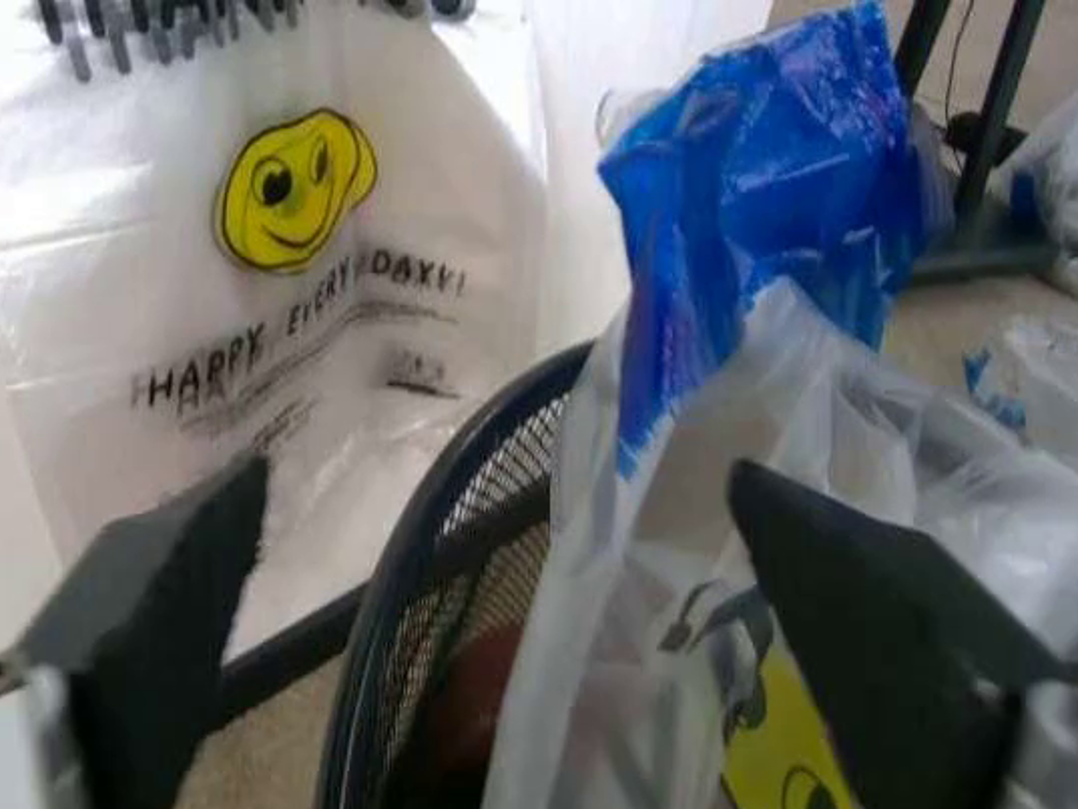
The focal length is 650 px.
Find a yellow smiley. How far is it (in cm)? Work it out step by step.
Position in the image: (302, 171)
Endpoints: (245, 147), (336, 225)
Apparent size = √((336 - 245)² + (225 - 147)²) = 120 px
True size ≈ 6.5 cm
Depth = focal length · true size / apparent size = 650 · 6.5 / 120 = 35.2 cm
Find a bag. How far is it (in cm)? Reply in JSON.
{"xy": [253, 219], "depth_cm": 33.6}
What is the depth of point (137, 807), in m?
0.081
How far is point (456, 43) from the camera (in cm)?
33.3
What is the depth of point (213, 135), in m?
0.306
